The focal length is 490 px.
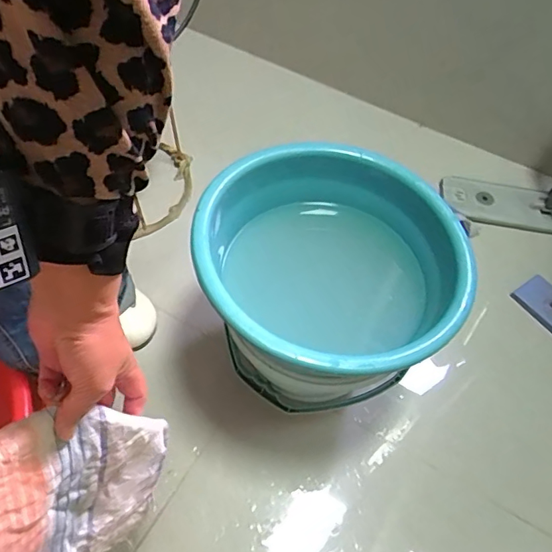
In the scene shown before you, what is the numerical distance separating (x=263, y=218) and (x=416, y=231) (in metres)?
0.230

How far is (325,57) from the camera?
1.109m

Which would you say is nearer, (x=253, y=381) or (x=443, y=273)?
(x=443, y=273)

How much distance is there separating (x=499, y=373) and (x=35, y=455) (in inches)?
31.60

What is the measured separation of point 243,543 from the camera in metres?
0.685

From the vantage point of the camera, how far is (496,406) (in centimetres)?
84.6

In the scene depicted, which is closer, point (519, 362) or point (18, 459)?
point (18, 459)

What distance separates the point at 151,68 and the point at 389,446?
678 mm

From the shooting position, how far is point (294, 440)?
77.3cm

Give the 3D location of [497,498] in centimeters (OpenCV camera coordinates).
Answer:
(32.4, 32.6, 71.1)

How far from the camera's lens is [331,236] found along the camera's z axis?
74.6 centimetres

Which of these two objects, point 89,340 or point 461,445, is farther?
point 461,445

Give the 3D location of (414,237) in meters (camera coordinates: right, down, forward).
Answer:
(0.192, -0.053, 0.673)

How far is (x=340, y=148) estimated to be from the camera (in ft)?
2.202

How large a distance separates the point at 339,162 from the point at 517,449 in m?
0.531

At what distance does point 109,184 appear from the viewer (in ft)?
0.908

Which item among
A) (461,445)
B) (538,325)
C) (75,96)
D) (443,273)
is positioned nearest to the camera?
(75,96)

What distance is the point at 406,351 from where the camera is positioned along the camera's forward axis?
533 millimetres

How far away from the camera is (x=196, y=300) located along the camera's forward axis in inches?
34.84

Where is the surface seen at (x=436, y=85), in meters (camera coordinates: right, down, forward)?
(0.275, -0.326, 0.832)

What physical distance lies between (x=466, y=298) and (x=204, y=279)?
0.986ft

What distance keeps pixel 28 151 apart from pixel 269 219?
0.511 meters

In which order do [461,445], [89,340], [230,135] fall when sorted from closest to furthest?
[89,340], [461,445], [230,135]
